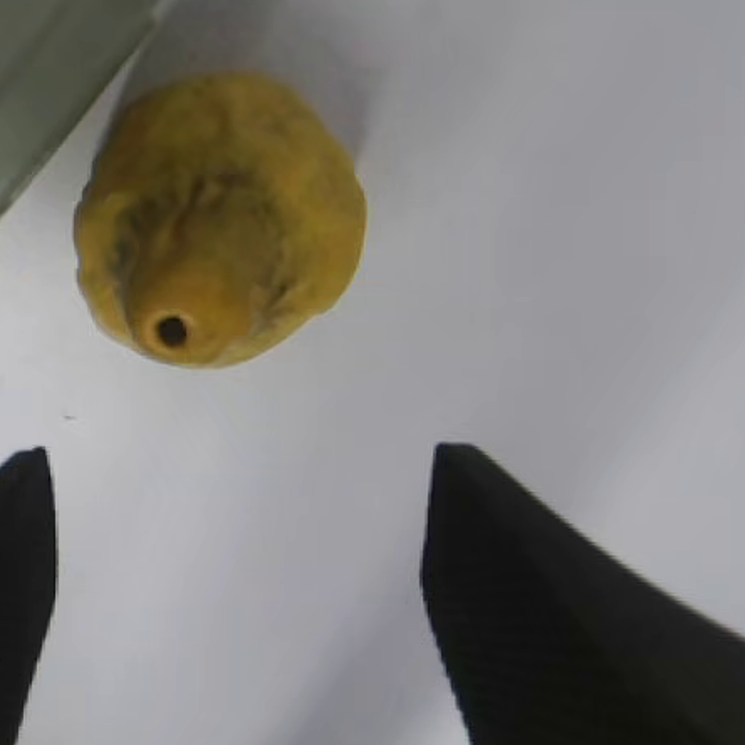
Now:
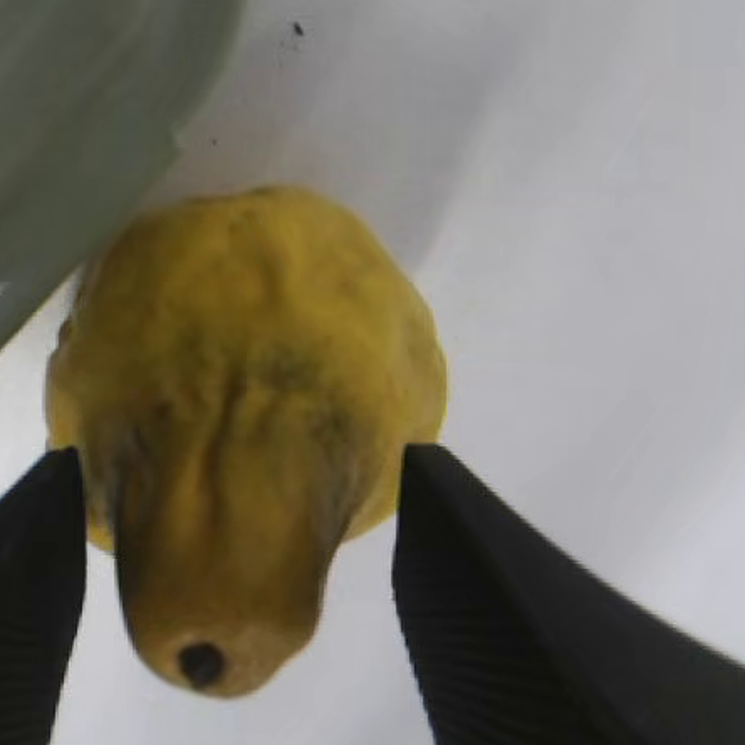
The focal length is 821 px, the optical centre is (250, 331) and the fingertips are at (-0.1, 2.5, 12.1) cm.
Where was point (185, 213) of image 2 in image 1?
[166, 88]
